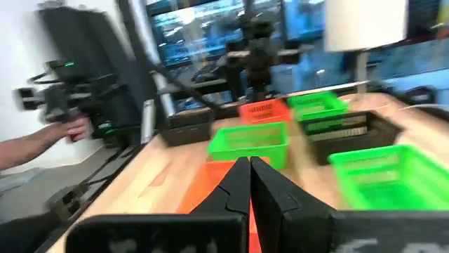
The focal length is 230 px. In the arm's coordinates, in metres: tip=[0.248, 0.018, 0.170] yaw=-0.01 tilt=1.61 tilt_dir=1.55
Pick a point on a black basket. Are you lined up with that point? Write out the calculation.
Black basket: pixel (325, 130)
Going straight down, the gripper lands: below the image
Error right in the image ~ 0.171 m
Error up in the image ~ 0.358 m
Image right, in the arm's axes = (cos(yaw), sin(yaw)) = (cos(-0.01), sin(-0.01)) = (1.000, -0.010)
Image up, in the arm's axes = (-sin(yaw), cos(yaw)) = (0.010, 1.000)
Move = error right * image right + error up * image up = 0.171 * (1.000, -0.010) + 0.358 * (0.010, 1.000) = (0.175, 0.356) m
Target = tip + move = (0.248, 0.018) + (0.175, 0.356) = (0.423, 0.374) m
Length of the move = sqrt(0.175**2 + 0.356**2) = 0.397 m
Lined up (within 0.02 m)? 0.397 >= 0.02, so no
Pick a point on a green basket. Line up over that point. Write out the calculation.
Green basket: pixel (256, 140)
Going straight down, the gripper lands: below the image
Error right in the image ~ 0.025 m
Error up in the image ~ 0.377 m
Image right, in the arm's axes = (cos(yaw), sin(yaw)) = (cos(-0.01), sin(-0.01)) = (1.000, -0.010)
Image up, in the arm's axes = (-sin(yaw), cos(yaw)) = (0.010, 1.000)
Move = error right * image right + error up * image up = 0.025 * (1.000, -0.010) + 0.377 * (0.010, 1.000) = (0.029, 0.377) m
Target = tip + move = (0.248, 0.018) + (0.029, 0.377) = (0.277, 0.395) m
Length of the move = sqrt(0.029**2 + 0.377**2) = 0.378 m
Lined up before moving (within 0.02 m)? 0.378 >= 0.02, so no
